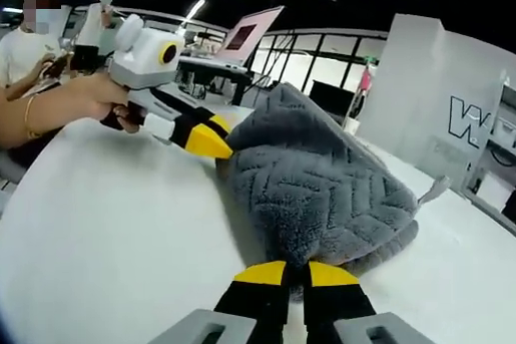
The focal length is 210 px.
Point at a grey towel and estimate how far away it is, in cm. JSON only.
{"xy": [322, 201], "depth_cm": 13.1}
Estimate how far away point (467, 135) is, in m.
1.821
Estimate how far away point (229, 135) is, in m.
0.212
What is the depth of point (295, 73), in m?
4.725
